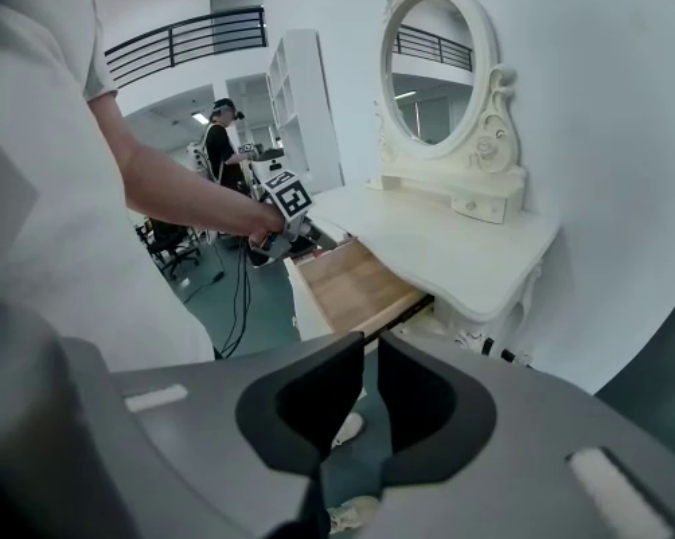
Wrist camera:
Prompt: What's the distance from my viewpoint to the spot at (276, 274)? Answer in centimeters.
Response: 217.6 centimeters

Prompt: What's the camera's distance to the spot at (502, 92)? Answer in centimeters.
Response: 30.5 centimeters

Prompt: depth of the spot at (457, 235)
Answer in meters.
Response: 0.445 meters

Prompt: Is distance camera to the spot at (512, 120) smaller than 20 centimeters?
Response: no

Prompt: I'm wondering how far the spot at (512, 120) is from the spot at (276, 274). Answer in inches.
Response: 87.0 inches

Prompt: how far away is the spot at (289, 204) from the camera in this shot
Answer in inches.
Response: 14.1 inches

